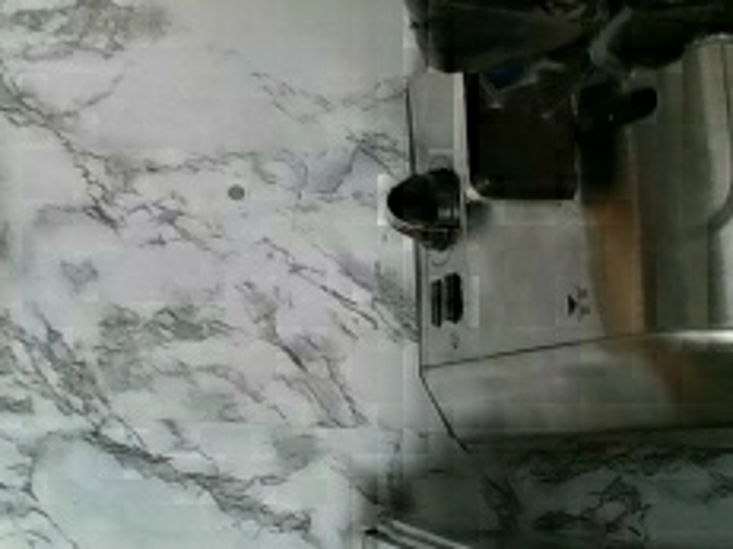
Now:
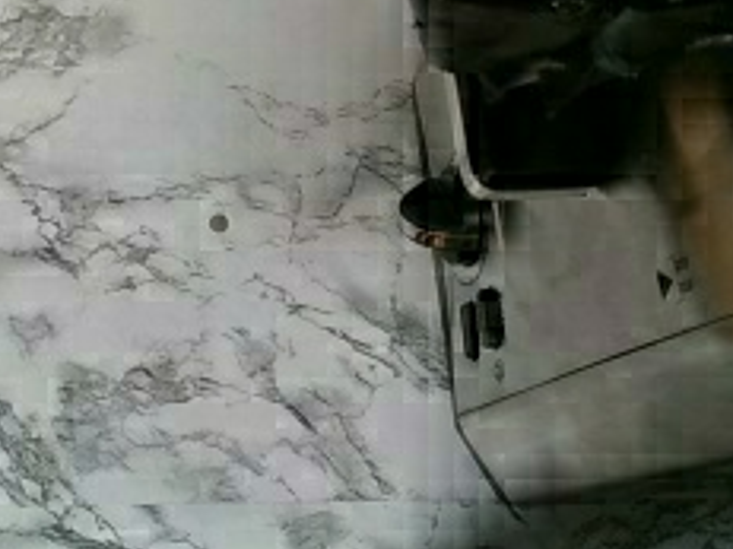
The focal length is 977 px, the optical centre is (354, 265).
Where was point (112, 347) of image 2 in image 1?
[144, 292]
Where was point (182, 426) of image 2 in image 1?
[198, 359]
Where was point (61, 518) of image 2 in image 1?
[98, 427]
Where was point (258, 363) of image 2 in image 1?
[262, 312]
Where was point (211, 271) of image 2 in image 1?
[227, 233]
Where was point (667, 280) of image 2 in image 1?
[574, 303]
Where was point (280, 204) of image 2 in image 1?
[289, 179]
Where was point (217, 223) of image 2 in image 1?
[235, 193]
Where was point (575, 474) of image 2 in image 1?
[504, 426]
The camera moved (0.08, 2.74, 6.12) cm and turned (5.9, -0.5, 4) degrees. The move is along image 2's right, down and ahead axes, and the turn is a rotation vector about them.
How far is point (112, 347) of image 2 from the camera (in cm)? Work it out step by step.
Match in image 1: (144, 292)
Lens distortion: small
Corrected for the turn = (144, 292) rotated by (-5.9, 0.5, -4) degrees = (157, 408)
Disparity in y = 408 - 347 = 61 px
Pixels from centre = 408 - 265 = 143 px
Depth = (focal length * move down - pixels from centre * move ahead) / disparity = (977 * 2.74 - 143 * 6.12) / 61 = (2676.98 - 875.16) / 61 = 1801.82 / 61 = 29.5 cm
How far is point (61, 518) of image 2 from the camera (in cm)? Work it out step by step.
Match in image 1: (98, 427)
Lens distortion: small
Corrected for the turn = (98, 427) rotated by (-5.9, 0.5, -4) degrees = (117, 550)
Disparity in x = 117 - 61 = 56 px
Pixels from centre = 117 - 354 = -237 px
Depth = (focal length * move right - pixels from centre * move ahead) / disparity = (977 * 0.08 - (-237) * 6.12) / 56 = (78.16 - (-1450.44)) / 56 = 1528.6 / 56 = 27.3 cm
